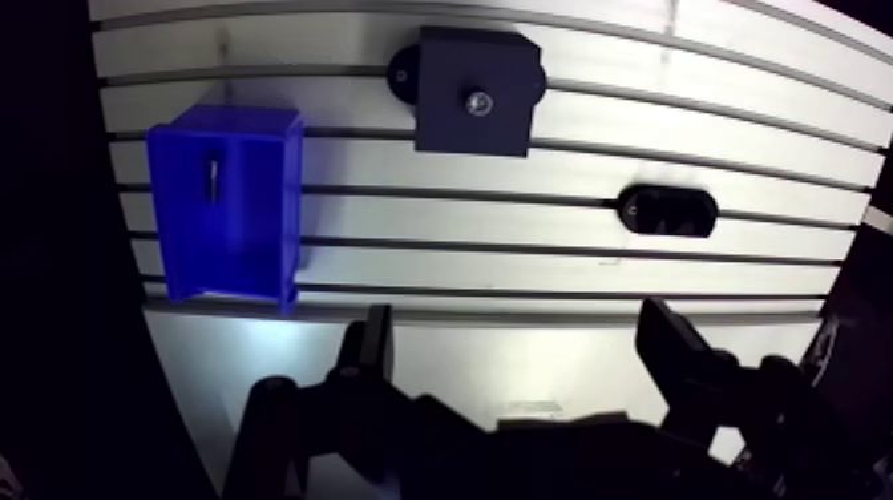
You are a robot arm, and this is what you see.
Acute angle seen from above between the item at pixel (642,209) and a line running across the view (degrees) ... 4
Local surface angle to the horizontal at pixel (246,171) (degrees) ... 1
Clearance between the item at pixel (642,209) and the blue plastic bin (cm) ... 26.3
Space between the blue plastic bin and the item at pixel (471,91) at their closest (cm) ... 6.7
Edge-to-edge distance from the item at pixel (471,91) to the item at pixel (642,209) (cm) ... 12.9
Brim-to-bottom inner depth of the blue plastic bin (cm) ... 7.2
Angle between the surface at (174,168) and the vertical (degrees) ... 5
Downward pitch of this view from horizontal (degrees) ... 59
